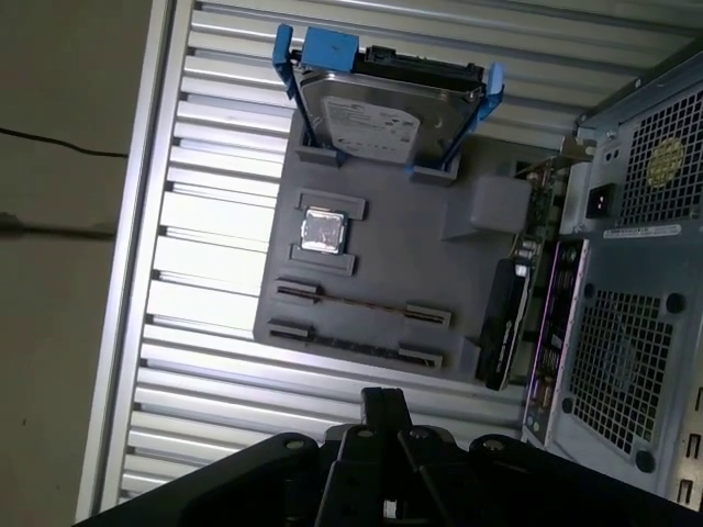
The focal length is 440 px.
How wide do my fingers need to spread to hold the square chip at <323, 230>? Give it in mm. Number only.
36
Let me know the depth of the square chip at <323, 230>. Give it in mm. Number only.
356
